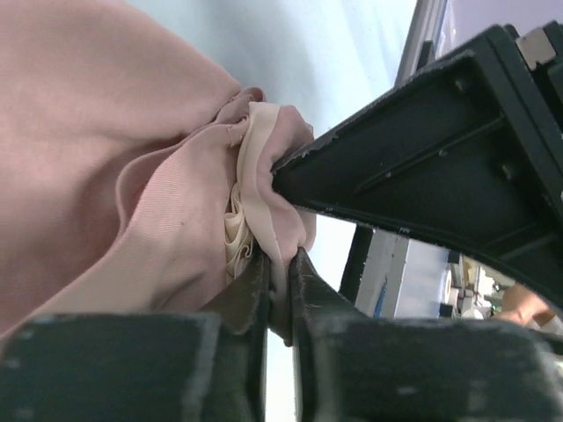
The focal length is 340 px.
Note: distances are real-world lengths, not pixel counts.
distance from the point at (492, 36) to the point at (169, 95) is roughly 95 millimeters
Along the camera's viewing axis, the point at (284, 153) is 138 millimeters out.
The point at (506, 158) sits 108 millimeters from the camera.
Of the point at (249, 242) and the point at (169, 95), the more remote from the camera is the point at (249, 242).
The distance between the camera and the point at (231, 188) comes out to 126 millimeters.
The camera is separated from the point at (492, 36) by 95 millimeters.
The point at (108, 207) lies at roughly 93 millimeters from the camera.
